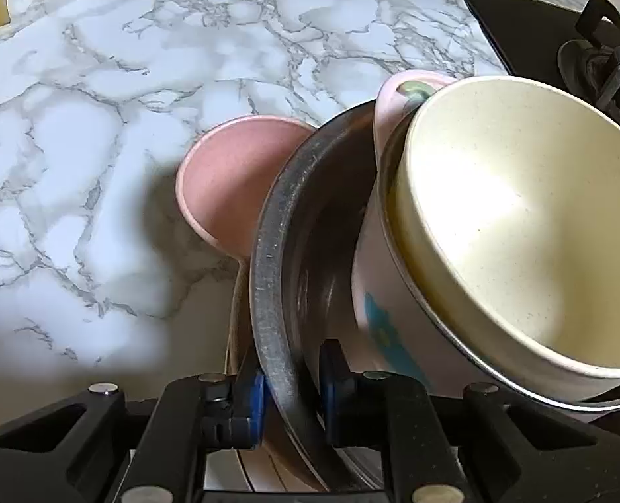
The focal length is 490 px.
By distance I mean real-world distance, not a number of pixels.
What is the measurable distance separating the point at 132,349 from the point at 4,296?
0.07 meters

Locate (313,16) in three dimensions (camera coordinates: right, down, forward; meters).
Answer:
(0.004, -0.190, 0.370)

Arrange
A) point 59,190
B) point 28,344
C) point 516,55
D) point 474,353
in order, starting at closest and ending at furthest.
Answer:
point 474,353 < point 28,344 < point 59,190 < point 516,55

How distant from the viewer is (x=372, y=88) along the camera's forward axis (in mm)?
333

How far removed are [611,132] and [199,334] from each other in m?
0.19

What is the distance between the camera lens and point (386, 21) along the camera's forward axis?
38.7 centimetres

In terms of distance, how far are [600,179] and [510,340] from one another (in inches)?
3.66

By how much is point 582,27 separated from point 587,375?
0.47m

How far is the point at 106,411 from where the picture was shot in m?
0.08

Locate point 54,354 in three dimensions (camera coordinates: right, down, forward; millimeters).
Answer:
(-116, 48, 201)

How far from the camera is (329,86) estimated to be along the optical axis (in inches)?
12.83

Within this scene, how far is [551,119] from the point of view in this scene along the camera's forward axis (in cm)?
15.8

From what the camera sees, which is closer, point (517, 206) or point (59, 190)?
point (517, 206)

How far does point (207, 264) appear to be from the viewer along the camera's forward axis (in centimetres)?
24.0

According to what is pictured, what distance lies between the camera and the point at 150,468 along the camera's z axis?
6.6cm

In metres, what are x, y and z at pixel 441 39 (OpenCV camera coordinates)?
(0.114, -0.181, 0.388)

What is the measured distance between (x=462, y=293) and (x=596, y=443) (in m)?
0.05

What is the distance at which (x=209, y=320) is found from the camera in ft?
0.74

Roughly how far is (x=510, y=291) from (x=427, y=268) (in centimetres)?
6.6

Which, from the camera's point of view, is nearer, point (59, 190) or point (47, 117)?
point (59, 190)

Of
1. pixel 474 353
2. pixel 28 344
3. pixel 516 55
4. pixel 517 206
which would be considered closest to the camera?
pixel 474 353

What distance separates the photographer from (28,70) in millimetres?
288

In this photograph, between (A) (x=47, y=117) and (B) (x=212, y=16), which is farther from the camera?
(B) (x=212, y=16)
